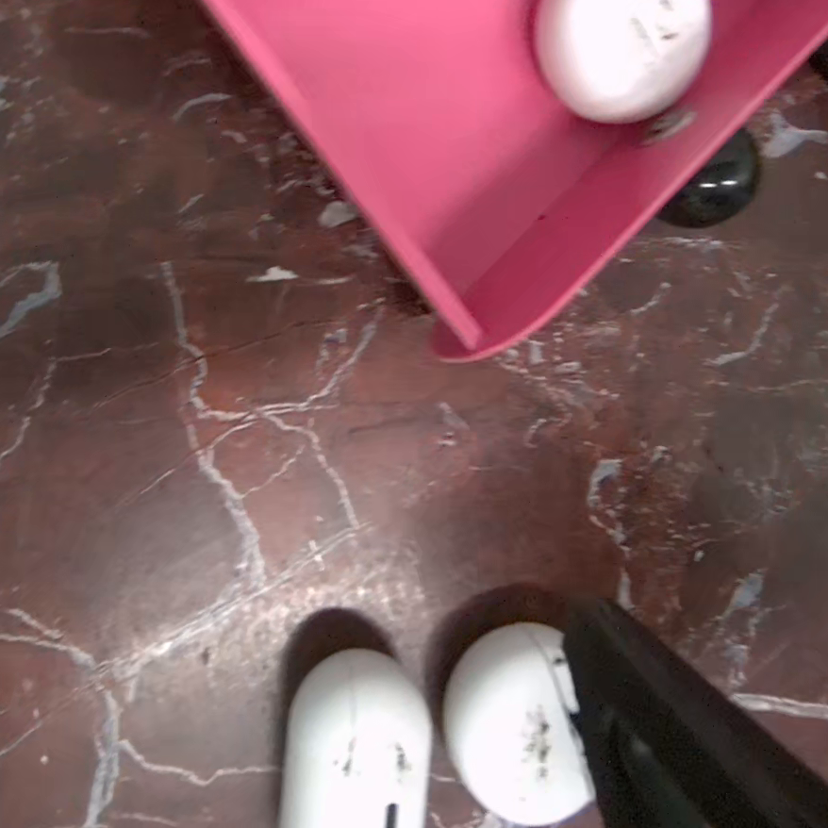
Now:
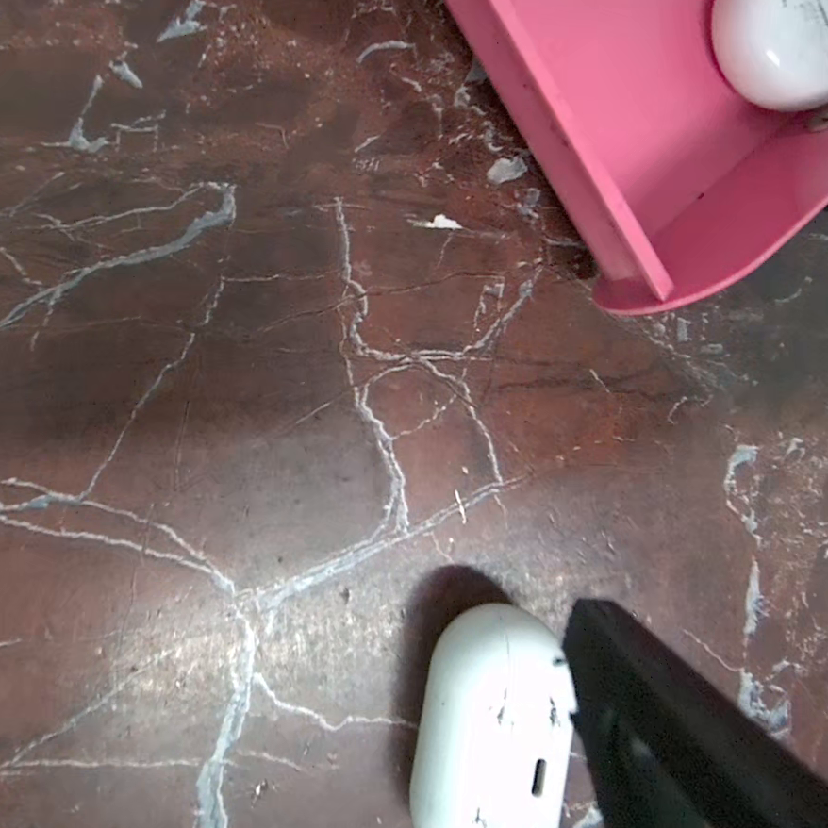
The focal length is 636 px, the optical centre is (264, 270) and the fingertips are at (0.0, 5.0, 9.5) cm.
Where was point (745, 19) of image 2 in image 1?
[566, 34]
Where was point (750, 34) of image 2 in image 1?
[572, 49]
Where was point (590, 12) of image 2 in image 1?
[406, 43]
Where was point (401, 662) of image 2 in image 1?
[267, 712]
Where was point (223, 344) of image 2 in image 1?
[59, 424]
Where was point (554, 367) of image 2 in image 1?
[404, 406]
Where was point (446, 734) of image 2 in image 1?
[302, 786]
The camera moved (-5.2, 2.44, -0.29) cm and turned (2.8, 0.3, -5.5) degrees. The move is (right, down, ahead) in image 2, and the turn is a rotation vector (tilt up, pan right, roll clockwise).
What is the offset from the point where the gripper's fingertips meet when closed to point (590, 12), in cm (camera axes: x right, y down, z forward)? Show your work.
Same point in image 1: (406, 43)
Lens distortion: small
Corrected for the turn = (406, 43) rotated by (-2.8, -0.3, 5.5) degrees = (420, 92)
Parallax in x = 420 − 590 = -170 px
Pixels from centre = 420 − 264 = 156 px
Depth = (focal length × move right − pixels from centre × move ahead) / parallax = (636 × (-5.2) − 156 × (-0.29)) / (-170) = (-3307.2 − (-45.24)) / (-170) = -3261.96 / (-170) = 19.2 cm
Right of the camera ≈ 9.9 cm
Down from the camera ≈ -7.3 cm
Offset = (right, down, depth) − fingertips = (9.9, -7.3, 19.2) − (0.0, 5.0, 9.5) = (9.9, -12.3, 9.7) cm
Between the fingers? no
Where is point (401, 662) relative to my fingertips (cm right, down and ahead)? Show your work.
Same point in image 1: (267, 712)
Lens distortion: small
Corrected for the turn = (267, 712) rotated by (-2.8, -0.3, 5.5) degrees = (218, 758)
Parallax in x = 218 − 401 = -183 px
Pixels from centre = 218 − 264 = -46 px
Depth = (focal length × move right − pixels from centre × move ahead) / parallax = (636 × (-5.2) − (-46) × (-0.29)) / (-183) = (-3307.2 − 13.34) / (-183) = -3320.54 / (-183) = 18.1 cm
Right of the camera ≈ 3.9 cm
Down from the camera ≈ 10.5 cm
Offset = (right, down, depth) − fingertips = (3.9, 10.5, 18.1) − (0.0, 5.0, 9.5) = (3.9, 5.5, 8.6) cm
Between the fingers? no
